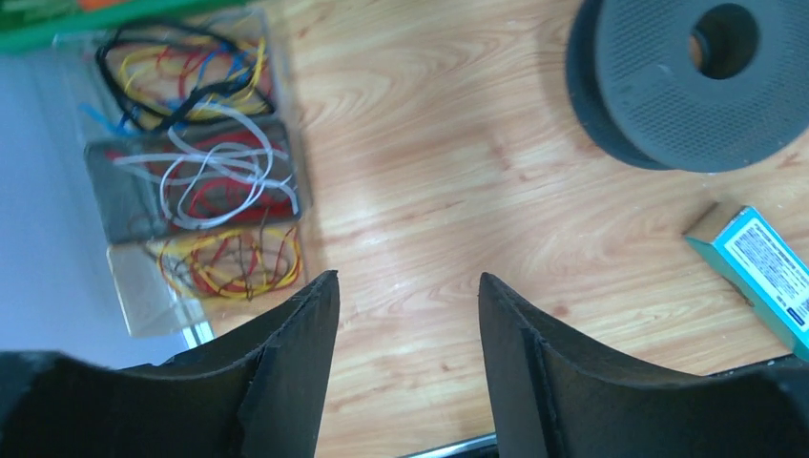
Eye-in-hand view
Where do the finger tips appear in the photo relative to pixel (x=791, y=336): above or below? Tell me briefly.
The finger tips appear above pixel (x=791, y=336) in the photo.
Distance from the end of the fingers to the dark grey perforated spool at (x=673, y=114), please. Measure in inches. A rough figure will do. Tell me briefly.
Straight-line range from the fingertips to the dark grey perforated spool at (x=673, y=114): 11 inches.
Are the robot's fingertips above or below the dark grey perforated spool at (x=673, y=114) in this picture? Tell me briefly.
The robot's fingertips appear below the dark grey perforated spool at (x=673, y=114) in the picture.
